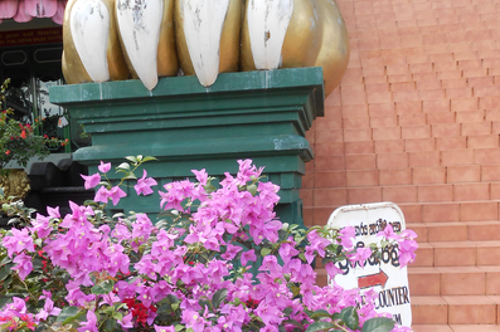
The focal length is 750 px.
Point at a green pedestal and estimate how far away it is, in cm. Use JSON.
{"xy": [203, 128], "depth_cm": 412.0}
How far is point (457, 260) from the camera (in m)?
5.988
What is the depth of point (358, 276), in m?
4.808
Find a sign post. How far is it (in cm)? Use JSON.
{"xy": [374, 268], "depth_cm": 487.2}
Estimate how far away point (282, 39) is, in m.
3.819
